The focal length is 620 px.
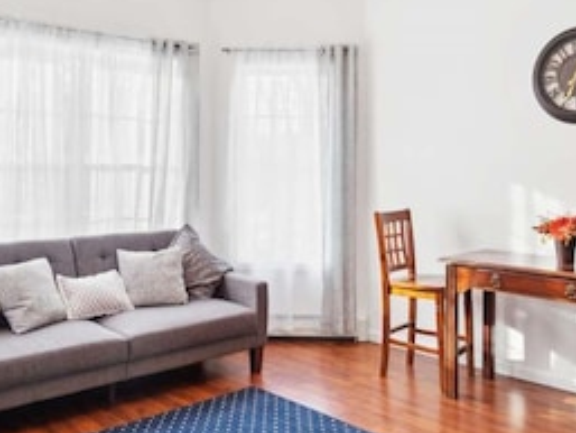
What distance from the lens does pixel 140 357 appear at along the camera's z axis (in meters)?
3.35

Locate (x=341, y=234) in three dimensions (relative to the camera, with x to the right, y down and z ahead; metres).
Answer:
(0.40, 0.13, 4.66)

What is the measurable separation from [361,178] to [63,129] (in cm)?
219

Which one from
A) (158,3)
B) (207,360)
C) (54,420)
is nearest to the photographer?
(54,420)

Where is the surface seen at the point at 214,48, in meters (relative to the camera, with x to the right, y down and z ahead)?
(-0.58, -1.32, 4.81)

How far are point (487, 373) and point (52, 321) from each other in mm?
2652

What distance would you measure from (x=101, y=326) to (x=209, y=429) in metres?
0.85

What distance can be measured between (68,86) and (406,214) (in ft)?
7.86

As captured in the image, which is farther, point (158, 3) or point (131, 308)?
point (158, 3)

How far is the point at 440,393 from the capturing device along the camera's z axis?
365 centimetres

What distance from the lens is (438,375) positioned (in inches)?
158

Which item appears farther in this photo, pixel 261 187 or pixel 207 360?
pixel 261 187

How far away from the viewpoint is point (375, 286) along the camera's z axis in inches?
189

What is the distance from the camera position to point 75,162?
404 cm

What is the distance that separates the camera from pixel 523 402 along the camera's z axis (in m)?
3.51

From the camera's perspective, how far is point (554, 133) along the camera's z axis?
12.3 feet

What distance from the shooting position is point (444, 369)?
12.0 ft

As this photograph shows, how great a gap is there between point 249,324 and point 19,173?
5.61 ft

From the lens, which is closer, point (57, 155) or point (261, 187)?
point (57, 155)

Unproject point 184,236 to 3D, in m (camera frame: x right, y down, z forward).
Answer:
(-0.72, 0.14, 4.25)

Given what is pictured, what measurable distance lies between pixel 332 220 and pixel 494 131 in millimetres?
1330

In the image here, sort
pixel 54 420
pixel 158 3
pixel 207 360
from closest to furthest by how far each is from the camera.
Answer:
pixel 54 420, pixel 207 360, pixel 158 3

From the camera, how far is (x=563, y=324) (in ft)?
12.2
